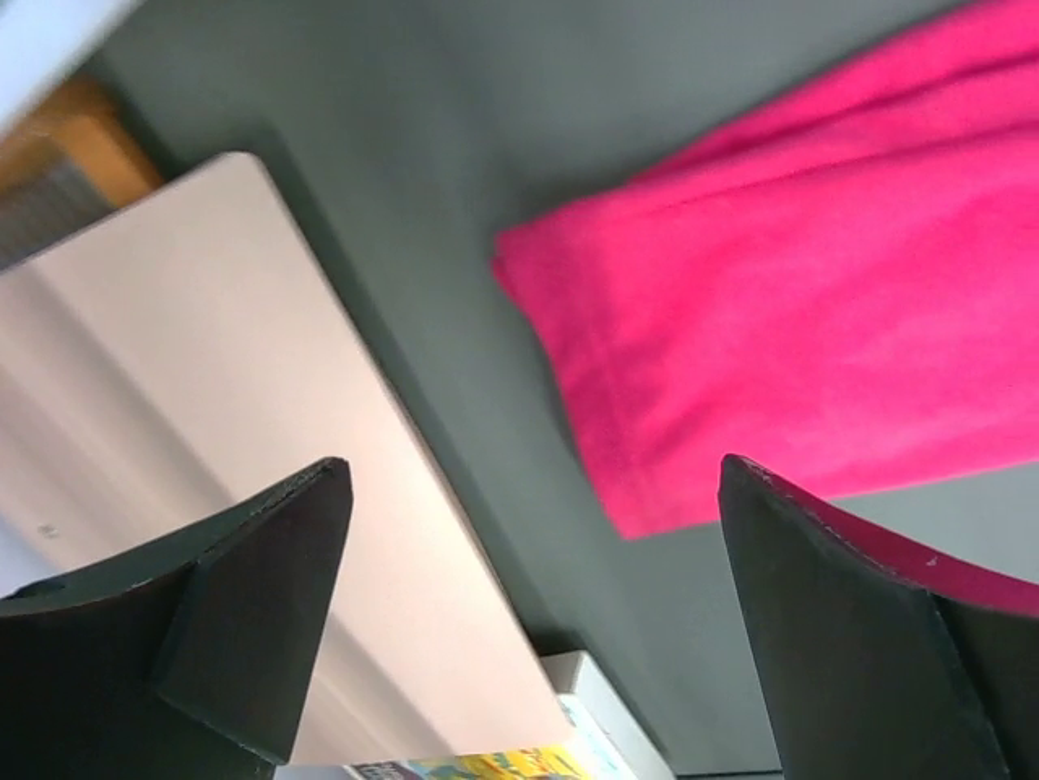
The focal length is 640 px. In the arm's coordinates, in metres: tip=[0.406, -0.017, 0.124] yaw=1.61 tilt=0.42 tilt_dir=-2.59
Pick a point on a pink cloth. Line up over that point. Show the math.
Pink cloth: at (806, 296)
Spot straight below the gripper: (594, 314)
Offset right in the image: about 0.073 m
Offset up in the image: about 0.012 m
Image right, in the arm's axes = (cos(yaw), sin(yaw)) = (cos(1.61), sin(1.61)) = (-0.039, 0.999)
Image up, in the arm's axes = (-sin(yaw), cos(yaw)) = (-0.999, -0.039)
Move = offset right * image right + offset up * image up = 0.073 * (-0.039, 0.999) + 0.012 * (-0.999, -0.039) = (-0.015, 0.072) m
New position = tip + move = (0.406, -0.017) + (-0.015, 0.072) = (0.391, 0.055) m
Distance to move = sqrt((-0.015)^2 + 0.072^2) = 0.074 m
Lined up to begin with (within 0.02 m)? 0.074 >= 0.02, so no
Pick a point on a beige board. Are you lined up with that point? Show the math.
Beige board: at (185, 361)
Spot straight below the gripper: (594, 314)
Offset right in the image: about -0.155 m
Offset up in the image: about -0.017 m
Image right, in the arm's axes = (cos(yaw), sin(yaw)) = (cos(1.61), sin(1.61)) = (-0.039, 0.999)
Image up, in the arm's axes = (-sin(yaw), cos(yaw)) = (-0.999, -0.039)
Move = offset right * image right + offset up * image up = -0.155 * (-0.039, 0.999) + (-0.017) * (-0.999, -0.039) = (0.023, -0.154) m
New position = tip + move = (0.406, -0.017) + (0.023, -0.154) = (0.429, -0.171) m
Distance to move = sqrt(0.023^2 + (-0.154)^2) = 0.156 m
Lined up (within 0.02 m)? 0.156 >= 0.02, so no
